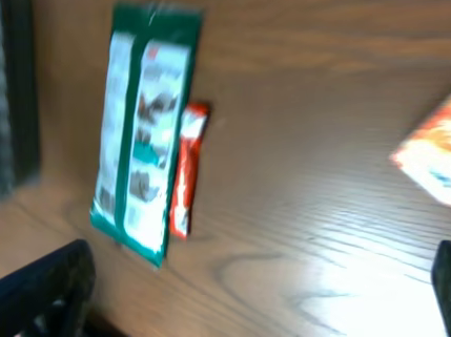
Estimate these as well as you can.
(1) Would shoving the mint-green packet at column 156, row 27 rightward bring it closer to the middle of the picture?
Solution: yes
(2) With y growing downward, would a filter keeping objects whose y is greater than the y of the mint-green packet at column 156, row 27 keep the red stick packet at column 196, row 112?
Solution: yes
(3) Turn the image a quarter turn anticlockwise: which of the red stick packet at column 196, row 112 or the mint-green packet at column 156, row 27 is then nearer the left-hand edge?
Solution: the mint-green packet
